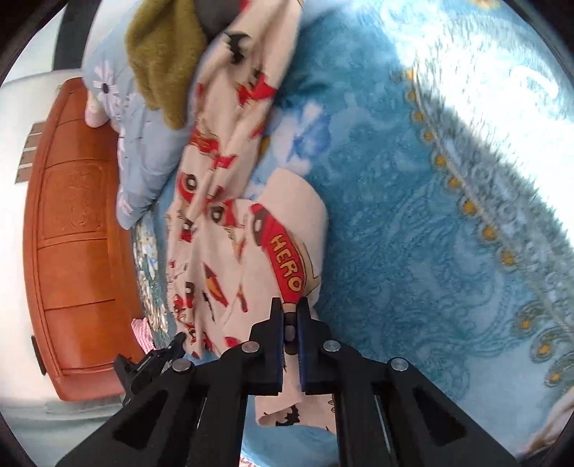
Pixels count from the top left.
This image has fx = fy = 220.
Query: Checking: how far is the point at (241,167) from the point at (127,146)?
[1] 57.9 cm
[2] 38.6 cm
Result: 1
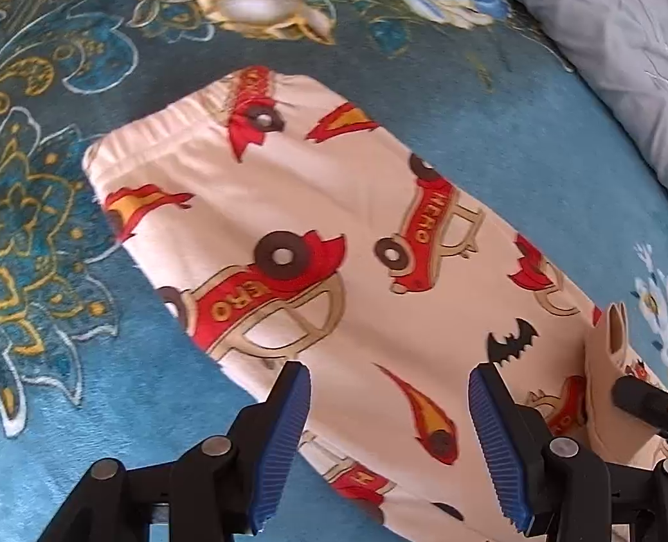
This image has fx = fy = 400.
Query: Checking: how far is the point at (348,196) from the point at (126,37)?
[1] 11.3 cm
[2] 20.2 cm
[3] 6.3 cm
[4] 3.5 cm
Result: 2
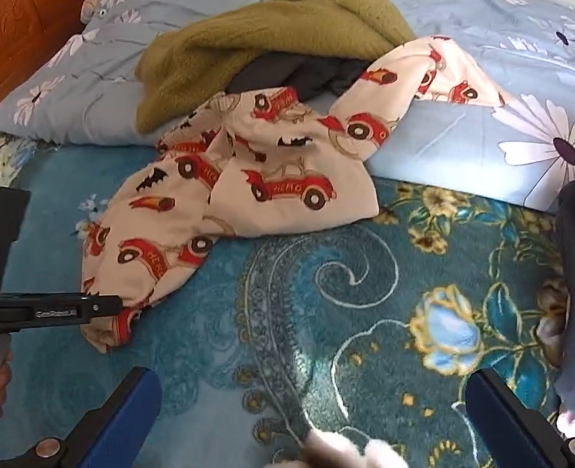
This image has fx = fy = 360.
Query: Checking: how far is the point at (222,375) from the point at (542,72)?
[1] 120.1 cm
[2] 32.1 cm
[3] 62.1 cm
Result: 3
